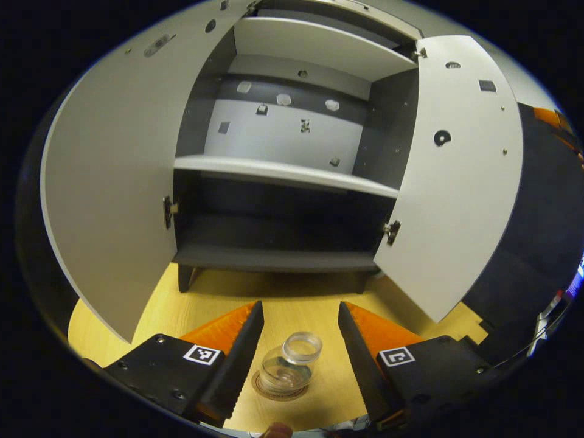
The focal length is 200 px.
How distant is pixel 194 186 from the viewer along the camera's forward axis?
0.456m

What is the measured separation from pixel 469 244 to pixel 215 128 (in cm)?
67.1

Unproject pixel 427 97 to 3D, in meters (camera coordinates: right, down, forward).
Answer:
(0.288, -0.305, 0.262)

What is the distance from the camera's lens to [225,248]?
1.260 feet

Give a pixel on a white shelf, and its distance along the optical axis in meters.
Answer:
[286,174], 0.302 meters

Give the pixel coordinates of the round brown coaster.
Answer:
(279, 396)

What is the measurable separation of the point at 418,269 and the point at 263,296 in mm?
340

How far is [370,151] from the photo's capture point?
19.86 inches

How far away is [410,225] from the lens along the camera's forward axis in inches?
12.40

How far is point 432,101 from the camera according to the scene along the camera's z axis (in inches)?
9.94

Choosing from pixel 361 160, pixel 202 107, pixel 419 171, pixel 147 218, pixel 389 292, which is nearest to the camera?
pixel 147 218

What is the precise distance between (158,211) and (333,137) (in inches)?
20.93

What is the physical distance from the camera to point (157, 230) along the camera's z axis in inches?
9.56

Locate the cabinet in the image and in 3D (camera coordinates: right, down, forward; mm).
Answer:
[280,237], at (-29, 50, 462)

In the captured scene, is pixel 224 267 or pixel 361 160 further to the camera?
pixel 361 160

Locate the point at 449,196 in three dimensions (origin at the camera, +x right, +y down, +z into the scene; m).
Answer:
(0.251, -0.044, 0.236)

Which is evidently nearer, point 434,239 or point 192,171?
point 434,239

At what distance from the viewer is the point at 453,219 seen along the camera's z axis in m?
0.224

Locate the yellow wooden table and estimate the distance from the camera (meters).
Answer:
(170, 313), 0.311 meters

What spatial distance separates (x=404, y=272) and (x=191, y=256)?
407 mm

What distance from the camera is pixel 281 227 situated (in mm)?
517
